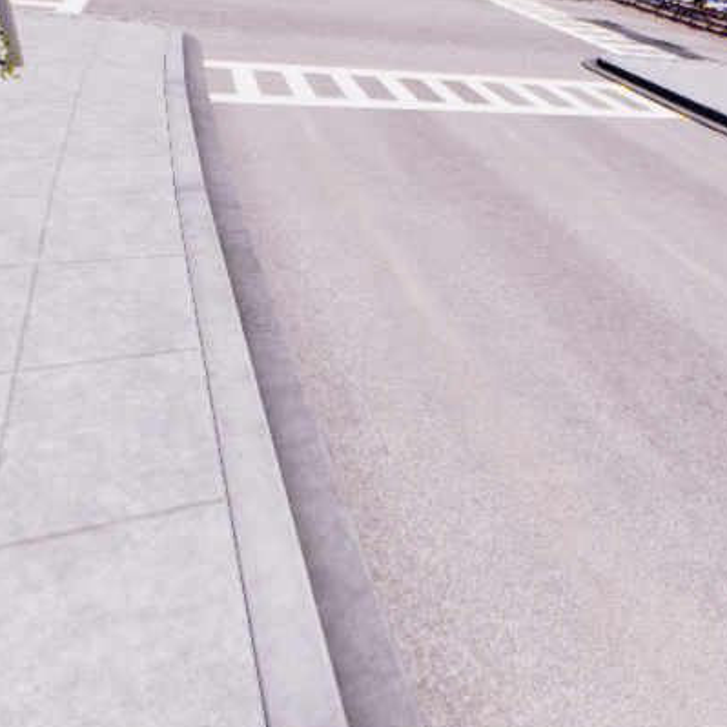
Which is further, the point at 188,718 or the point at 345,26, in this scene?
the point at 345,26

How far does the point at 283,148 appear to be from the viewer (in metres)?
8.65

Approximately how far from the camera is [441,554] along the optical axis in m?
3.71

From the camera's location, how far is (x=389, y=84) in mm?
12177

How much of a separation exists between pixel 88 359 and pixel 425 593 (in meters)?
2.86

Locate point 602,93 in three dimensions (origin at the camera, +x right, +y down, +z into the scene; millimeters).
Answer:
(5921, -6698, 13660)

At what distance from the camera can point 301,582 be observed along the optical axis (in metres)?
3.19

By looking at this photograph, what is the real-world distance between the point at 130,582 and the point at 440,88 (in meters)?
12.1

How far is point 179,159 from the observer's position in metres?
7.23

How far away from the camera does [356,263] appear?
6.29m

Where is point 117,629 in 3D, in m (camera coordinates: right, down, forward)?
(-1.17, 1.25, 2.96)

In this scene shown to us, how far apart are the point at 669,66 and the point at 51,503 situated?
19174mm

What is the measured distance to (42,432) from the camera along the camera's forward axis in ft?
12.5

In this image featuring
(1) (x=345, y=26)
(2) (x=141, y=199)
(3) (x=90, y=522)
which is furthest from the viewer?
(1) (x=345, y=26)

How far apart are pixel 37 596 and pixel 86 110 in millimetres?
7502

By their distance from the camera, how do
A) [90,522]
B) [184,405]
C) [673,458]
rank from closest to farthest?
[90,522] < [184,405] < [673,458]

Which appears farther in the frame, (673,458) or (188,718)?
(673,458)

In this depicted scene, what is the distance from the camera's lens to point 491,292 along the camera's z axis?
20.0 feet

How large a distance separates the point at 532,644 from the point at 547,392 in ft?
7.14

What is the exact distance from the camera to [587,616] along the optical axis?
11.4ft

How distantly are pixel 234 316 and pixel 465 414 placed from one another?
6.77ft

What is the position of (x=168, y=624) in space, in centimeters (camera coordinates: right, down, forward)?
(-94, 125, 300)

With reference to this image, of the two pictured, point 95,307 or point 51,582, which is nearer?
point 51,582
